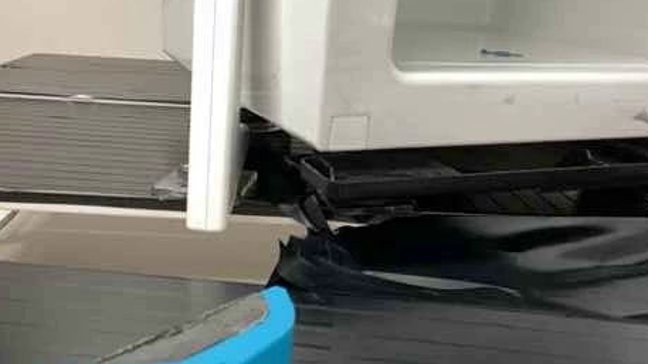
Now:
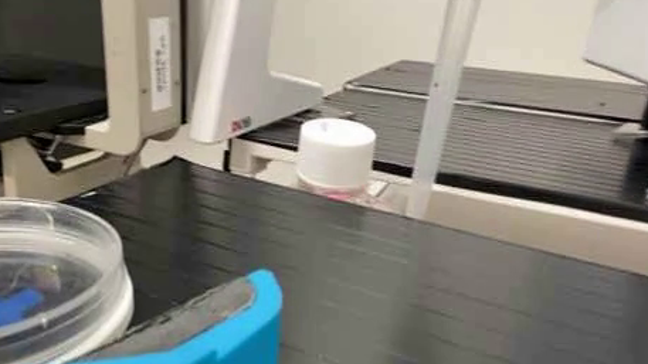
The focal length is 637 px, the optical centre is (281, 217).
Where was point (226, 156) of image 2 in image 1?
out of view
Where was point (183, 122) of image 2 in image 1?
out of view
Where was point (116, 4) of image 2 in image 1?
out of view
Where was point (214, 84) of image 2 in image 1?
out of view
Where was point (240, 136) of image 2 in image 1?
out of view
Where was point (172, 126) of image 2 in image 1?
out of view
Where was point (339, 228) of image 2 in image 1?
out of view
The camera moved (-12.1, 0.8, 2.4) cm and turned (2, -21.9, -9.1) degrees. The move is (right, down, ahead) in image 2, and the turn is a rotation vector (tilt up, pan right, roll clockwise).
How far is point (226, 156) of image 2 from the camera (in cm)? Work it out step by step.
Match in image 1: out of view, so can't triangulate
Depth ≈ 43.4 cm
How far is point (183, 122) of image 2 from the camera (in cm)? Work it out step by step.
Match in image 1: out of view, so can't triangulate
Depth ≈ 42.7 cm
